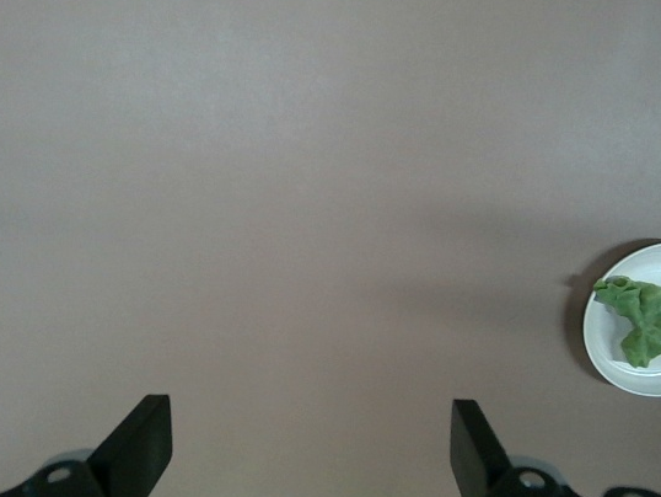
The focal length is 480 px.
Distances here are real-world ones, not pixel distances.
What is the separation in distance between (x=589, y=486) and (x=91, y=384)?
0.695 metres

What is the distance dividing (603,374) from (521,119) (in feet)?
1.081

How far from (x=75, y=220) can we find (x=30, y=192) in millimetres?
66

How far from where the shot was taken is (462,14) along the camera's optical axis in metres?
0.530

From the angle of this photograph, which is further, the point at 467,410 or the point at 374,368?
the point at 374,368

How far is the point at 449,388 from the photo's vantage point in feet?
2.050

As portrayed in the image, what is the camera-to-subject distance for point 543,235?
576 millimetres

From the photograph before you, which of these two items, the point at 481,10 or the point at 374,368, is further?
the point at 374,368

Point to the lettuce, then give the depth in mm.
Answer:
(645,322), 569 mm

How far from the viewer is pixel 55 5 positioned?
55.6 cm

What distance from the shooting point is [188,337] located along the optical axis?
0.634 metres

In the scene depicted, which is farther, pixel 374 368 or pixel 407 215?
pixel 374 368

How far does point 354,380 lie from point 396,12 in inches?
17.91

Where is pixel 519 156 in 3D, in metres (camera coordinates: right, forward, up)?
(0.224, 0.558, 0.109)

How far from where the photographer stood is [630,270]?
56.4cm

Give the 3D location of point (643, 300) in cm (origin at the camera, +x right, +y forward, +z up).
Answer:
(37.9, 56.5, -6.3)

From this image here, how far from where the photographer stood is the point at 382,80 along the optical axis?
0.551 m

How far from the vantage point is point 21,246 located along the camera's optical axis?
24.47 inches
